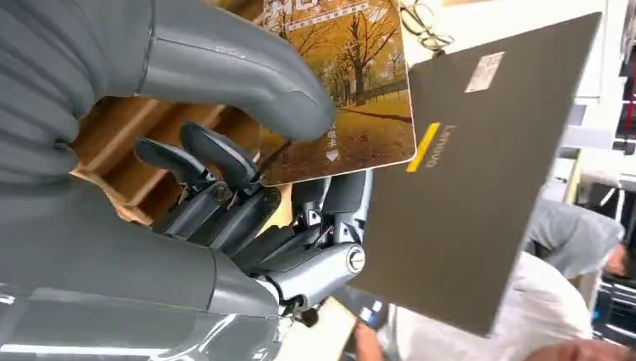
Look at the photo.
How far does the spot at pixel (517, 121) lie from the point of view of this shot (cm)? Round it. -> approx. 34 centimetres
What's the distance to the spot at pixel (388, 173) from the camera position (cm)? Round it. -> approx. 43 centimetres
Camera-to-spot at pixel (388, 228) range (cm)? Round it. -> approx. 38 centimetres
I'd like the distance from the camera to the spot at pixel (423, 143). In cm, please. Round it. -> approx. 42 centimetres
